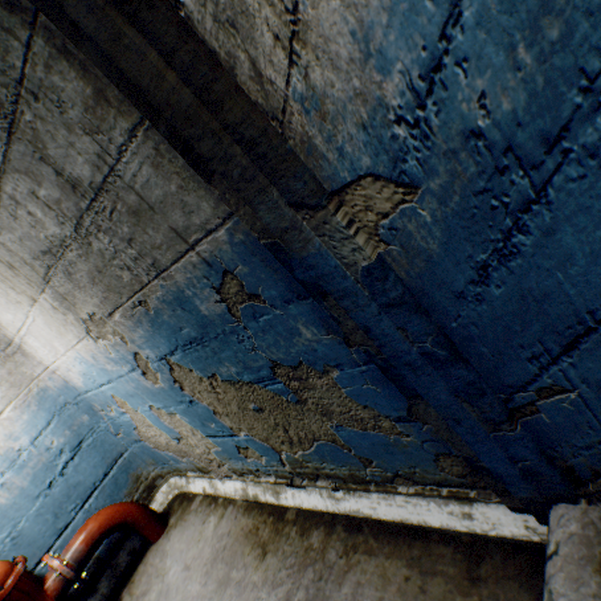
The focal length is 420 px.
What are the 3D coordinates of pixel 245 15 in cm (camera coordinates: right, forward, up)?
(-11, 83, 56)

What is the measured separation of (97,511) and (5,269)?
230cm

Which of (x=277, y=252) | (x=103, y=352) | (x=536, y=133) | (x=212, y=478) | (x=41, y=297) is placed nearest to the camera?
(x=536, y=133)

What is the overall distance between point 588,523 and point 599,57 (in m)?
1.33

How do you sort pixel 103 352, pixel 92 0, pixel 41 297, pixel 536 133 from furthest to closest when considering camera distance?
1. pixel 103 352
2. pixel 41 297
3. pixel 92 0
4. pixel 536 133

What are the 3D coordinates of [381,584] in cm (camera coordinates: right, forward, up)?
(35, 188, -125)

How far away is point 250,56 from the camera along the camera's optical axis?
0.88 metres

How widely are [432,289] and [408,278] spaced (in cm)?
6

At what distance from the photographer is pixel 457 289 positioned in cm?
107

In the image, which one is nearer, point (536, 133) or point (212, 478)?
point (536, 133)

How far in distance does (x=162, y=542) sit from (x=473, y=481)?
9.14 feet

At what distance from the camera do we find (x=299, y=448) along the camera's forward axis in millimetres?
2173

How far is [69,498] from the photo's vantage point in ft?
11.0

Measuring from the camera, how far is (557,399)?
1.19 m

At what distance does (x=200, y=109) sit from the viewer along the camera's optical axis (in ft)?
3.14

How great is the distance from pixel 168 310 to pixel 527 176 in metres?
1.40

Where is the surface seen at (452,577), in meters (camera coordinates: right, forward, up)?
(0.59, 1.71, -1.10)

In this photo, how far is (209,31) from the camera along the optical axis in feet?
2.89

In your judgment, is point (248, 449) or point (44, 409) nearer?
point (248, 449)

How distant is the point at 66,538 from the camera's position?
326cm

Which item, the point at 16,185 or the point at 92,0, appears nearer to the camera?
the point at 92,0

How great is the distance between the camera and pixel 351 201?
1.03 metres

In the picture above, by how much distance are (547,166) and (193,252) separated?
1.02 meters
